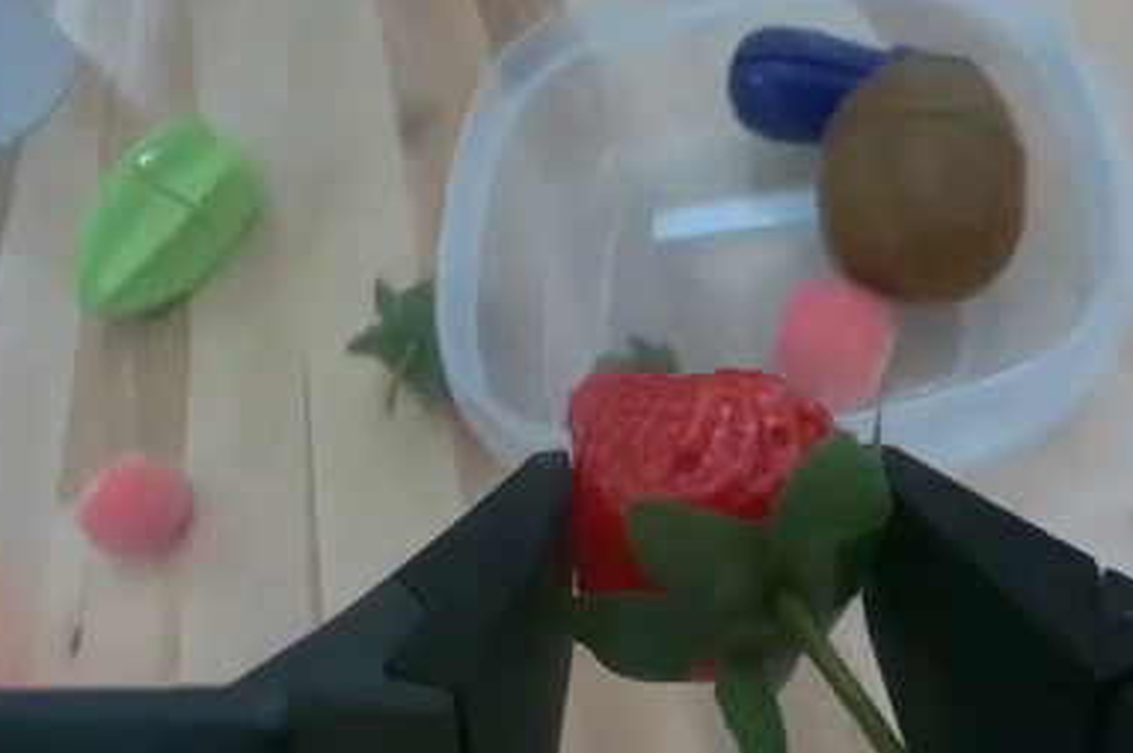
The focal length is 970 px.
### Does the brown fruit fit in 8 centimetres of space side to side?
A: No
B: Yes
B

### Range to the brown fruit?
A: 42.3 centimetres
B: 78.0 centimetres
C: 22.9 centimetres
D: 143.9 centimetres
C

